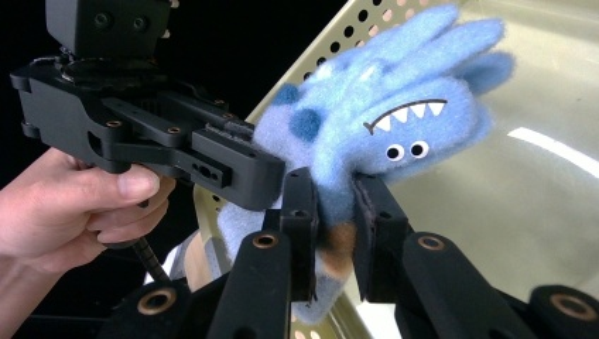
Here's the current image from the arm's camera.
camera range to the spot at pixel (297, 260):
7.3 centimeters
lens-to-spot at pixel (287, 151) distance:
10.9 centimeters
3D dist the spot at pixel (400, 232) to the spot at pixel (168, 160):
9.7 centimeters
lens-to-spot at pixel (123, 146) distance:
12.2 centimeters
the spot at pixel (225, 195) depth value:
12.1 centimeters
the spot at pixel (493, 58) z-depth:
8.1 centimeters
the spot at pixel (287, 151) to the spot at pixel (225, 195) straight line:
3.2 centimeters
